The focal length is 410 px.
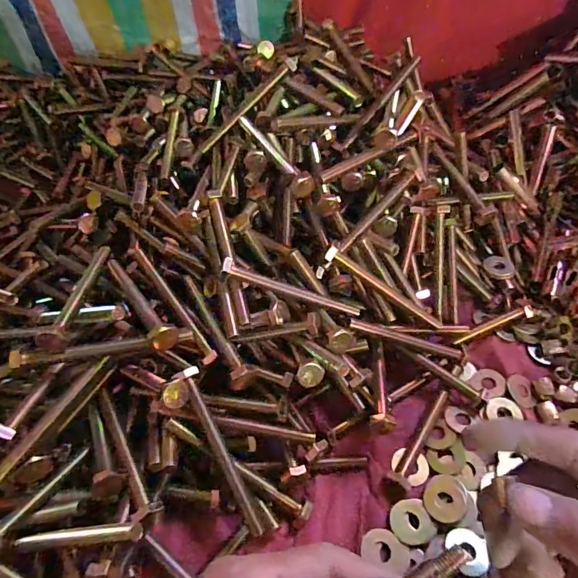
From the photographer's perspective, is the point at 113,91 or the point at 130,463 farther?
the point at 113,91

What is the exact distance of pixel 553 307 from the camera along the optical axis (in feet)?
1.101

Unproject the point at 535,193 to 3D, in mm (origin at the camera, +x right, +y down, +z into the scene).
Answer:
(223, -86, 373)

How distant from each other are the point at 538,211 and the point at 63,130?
20.15 inches

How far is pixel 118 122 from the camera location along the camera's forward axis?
1.285 ft

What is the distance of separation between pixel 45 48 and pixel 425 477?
2.104 feet

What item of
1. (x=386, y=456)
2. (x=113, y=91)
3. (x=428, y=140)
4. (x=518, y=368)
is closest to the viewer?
(x=386, y=456)

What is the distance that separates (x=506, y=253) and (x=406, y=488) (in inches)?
8.71

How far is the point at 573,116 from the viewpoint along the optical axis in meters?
0.364

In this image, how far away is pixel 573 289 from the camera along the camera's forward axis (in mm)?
336

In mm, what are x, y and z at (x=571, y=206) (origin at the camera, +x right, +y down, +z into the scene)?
(246, -72, 359)

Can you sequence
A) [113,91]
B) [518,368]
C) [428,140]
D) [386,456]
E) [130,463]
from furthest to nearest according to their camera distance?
[113,91], [428,140], [518,368], [386,456], [130,463]

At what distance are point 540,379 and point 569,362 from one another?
0.091 ft

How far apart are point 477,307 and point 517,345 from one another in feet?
0.155

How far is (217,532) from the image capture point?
257mm

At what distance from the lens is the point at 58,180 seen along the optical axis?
1.425 feet

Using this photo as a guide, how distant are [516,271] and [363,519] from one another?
0.238 meters

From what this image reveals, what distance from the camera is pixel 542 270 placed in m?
0.354

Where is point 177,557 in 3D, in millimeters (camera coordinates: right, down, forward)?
(-66, 160, 245)

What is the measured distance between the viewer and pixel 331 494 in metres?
0.267

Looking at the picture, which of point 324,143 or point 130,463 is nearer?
point 130,463

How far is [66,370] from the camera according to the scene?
0.268m

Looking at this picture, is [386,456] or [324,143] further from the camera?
[324,143]
